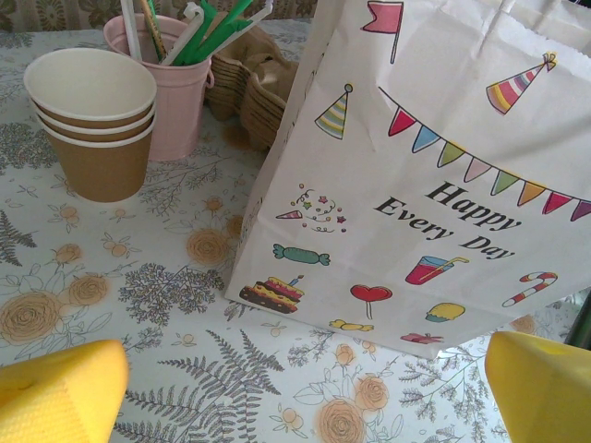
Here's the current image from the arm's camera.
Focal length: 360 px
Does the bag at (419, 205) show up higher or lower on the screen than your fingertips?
higher
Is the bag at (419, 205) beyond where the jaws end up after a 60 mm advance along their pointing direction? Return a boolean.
true
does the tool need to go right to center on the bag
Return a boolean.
true
